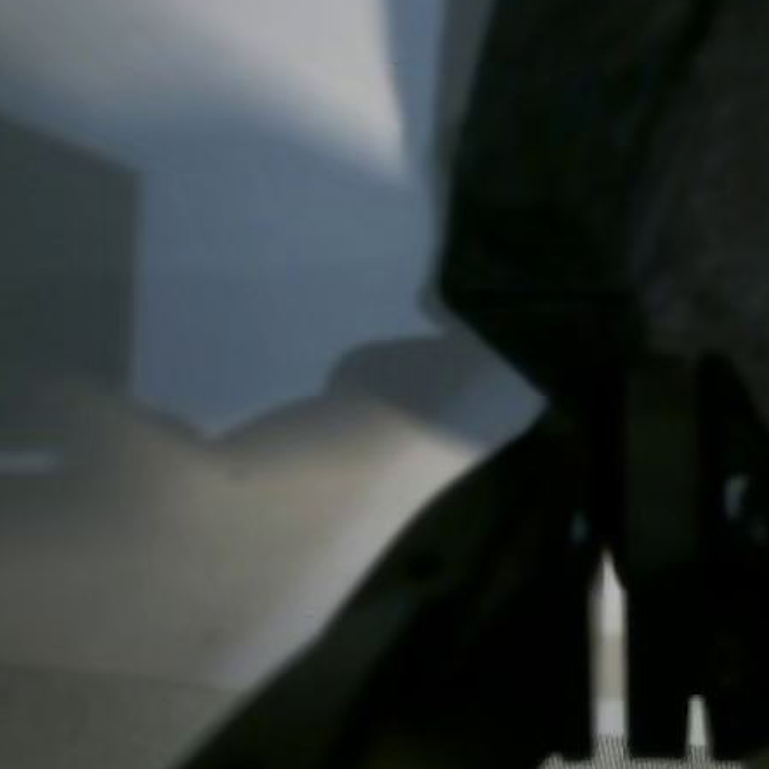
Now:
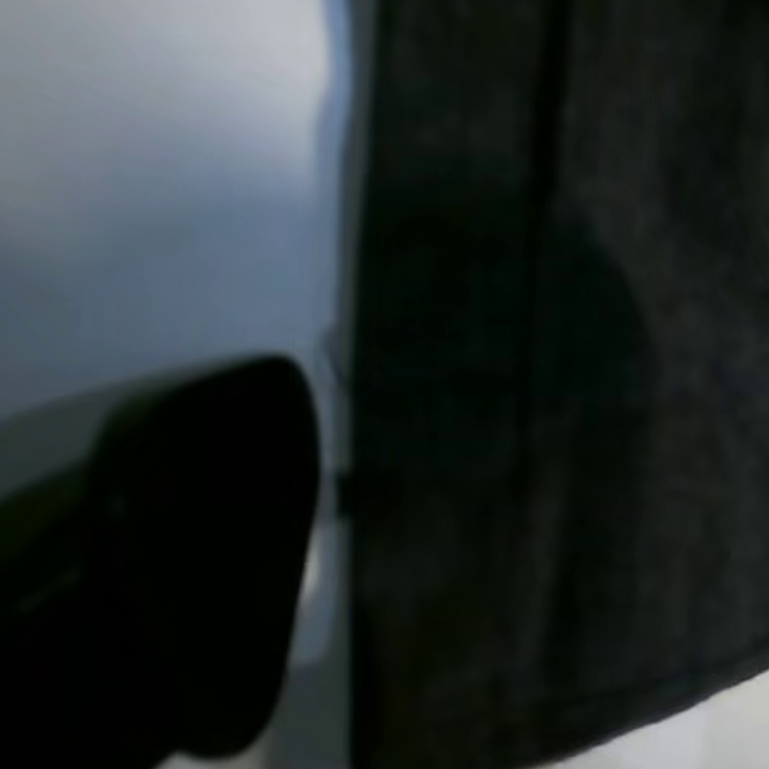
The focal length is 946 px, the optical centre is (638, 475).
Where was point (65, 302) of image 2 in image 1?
[160, 301]
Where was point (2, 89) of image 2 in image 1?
[119, 141]
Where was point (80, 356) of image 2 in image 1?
[170, 341]
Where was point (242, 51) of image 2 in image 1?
[294, 112]
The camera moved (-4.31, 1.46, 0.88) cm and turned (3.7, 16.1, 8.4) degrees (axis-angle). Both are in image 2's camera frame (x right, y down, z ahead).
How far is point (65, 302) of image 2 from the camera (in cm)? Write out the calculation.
In image 1: (160, 301)
Lens distortion: small
Without the rotation = (160, 301) rotated by (-3.7, -16.1, -8.4) degrees = (-256, 441)
Shift in x = -256 - 65 = -321 px
Pixels from centre = -256 - 638 = -894 px
Depth = (focal length · move right - pixels from centre · move ahead) / shift = (946 · (-4.31) - (-894) · 0.88) / (-321) = (-4077.26 - (-786.72)) / (-321) = -3290.54 / (-321) = 10.3 cm
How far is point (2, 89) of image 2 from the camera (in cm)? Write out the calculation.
In image 1: (119, 141)
Lens distortion: small
Without the rotation = (119, 141) rotated by (-3.7, -16.1, -8.4) degrees = (-339, 255)
Shift in x = -339 - 2 = -341 px
Pixels from centre = -339 - 638 = -977 px
Depth = (focal length · move right - pixels from centre · move ahead) / shift = (946 · (-4.31) - (-977) · 0.88) / (-341) = (-4077.26 - (-859.76)) / (-341) = -3217.5 / (-341) = 9.4 cm
